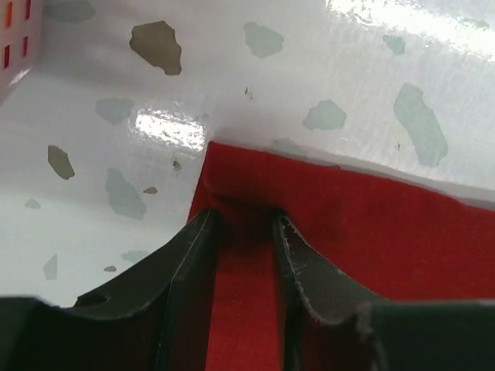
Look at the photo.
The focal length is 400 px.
<question>Report fingertip-to-red cloth at [408, 241] range.</question>
<answer>approximately 6.2 cm</answer>
